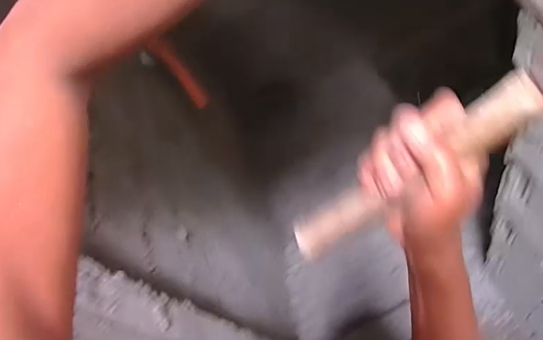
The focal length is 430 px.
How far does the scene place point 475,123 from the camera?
272 mm

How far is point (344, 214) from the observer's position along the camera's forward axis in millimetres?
369

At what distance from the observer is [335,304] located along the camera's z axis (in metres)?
2.056

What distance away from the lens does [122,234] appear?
1.021 m

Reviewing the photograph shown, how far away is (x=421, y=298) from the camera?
0.340 meters

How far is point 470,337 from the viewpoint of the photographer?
0.329 metres

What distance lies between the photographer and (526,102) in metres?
0.241

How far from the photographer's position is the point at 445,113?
0.963 feet
